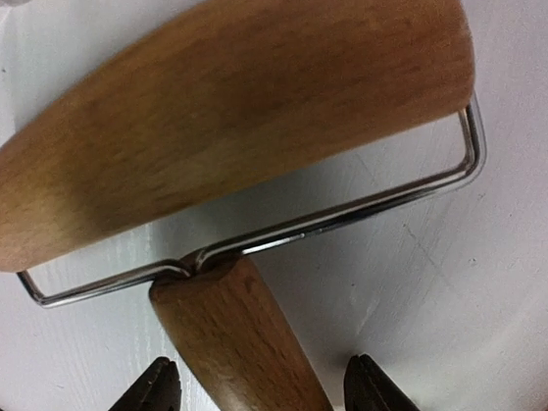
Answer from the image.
Operator: distance from camera to the point at (78, 356)?
Robot: approximately 121 millimeters
Operator: Determine whether the point at (68, 330) or the point at (377, 218) is closer to the camera.
Robot: the point at (377, 218)
Operator: Does the point at (275, 179) lie farther from the camera than the point at (36, 401)?
Robot: no
Operator: Give the 3D distance separating the point at (377, 218) and the point at (36, 401).
Robot: approximately 248 millimeters
